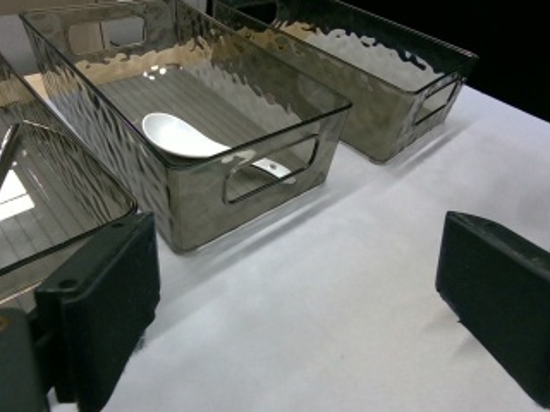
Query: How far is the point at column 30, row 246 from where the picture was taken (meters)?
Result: Depth: 0.235 meters.
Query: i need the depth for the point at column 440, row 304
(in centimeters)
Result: Maybe 25.2 centimeters.
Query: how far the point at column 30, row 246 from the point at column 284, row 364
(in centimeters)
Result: I get 17.6 centimeters.
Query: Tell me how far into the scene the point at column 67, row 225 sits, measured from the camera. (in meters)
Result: That's 0.251 meters.
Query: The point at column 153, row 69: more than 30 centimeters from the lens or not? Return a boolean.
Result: true
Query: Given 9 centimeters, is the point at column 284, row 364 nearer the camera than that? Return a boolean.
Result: false
